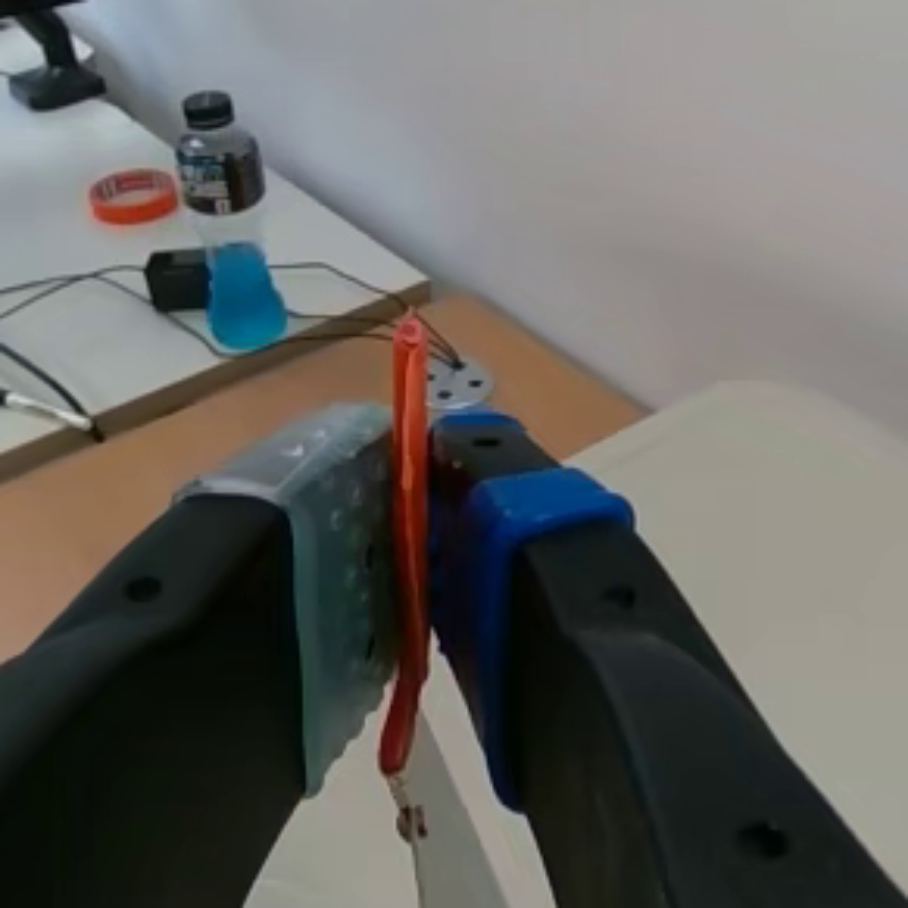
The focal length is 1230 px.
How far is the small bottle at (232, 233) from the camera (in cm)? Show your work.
Actual size ≈ 22.6 cm
Opposite edges: (206, 92), (253, 346)
Size in the image = sqrt((253 - 206)^2 + (346 - 92)^2) = 258 px
Depth = focal length * actual size / size in the image = 1230 * 22.6 / 258 = 107.7 cm
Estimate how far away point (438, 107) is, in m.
1.095
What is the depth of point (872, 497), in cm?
61.3
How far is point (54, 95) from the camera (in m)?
1.519
